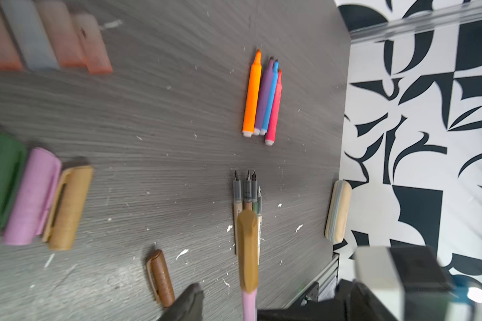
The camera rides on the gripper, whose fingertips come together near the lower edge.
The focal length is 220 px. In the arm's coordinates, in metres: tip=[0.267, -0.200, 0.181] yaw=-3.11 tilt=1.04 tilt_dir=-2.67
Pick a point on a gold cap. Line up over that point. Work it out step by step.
Gold cap: pixel (247, 252)
Spot straight below the gripper: (99, 225)
Error right in the image ≈ 0.026 m
Error up in the image ≈ 0.000 m
Image right, in the arm's axes = (cos(yaw), sin(yaw)) = (cos(-3.11), sin(-3.11)) = (-1.000, -0.032)
Image up, in the arm's axes = (-sin(yaw), cos(yaw)) = (0.032, -1.000)
Move = error right × image right + error up × image up = 0.026 × (-1.000, -0.032) + 0.000 × (0.032, -1.000) = (-0.026, -0.001) m
New position = tip + move = (0.267, -0.200) + (-0.026, -0.001) = (0.241, -0.201) m
Length of the move = √((-0.026)² + (-0.001)²) = 0.026 m
Already lined up (within 0.02 m)? 0.026 ≥ 0.02, so no
